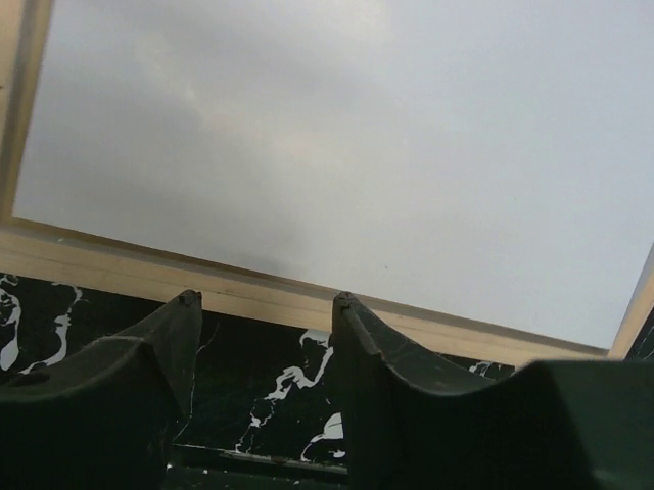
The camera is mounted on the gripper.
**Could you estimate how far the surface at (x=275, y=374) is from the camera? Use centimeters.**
22.0

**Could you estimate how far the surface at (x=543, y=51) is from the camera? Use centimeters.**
21.0

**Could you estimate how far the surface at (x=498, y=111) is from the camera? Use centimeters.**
20.9

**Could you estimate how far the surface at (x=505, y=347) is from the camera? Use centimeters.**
23.7

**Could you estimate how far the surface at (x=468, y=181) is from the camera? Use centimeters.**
21.3

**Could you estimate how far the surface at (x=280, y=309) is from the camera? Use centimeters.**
19.2

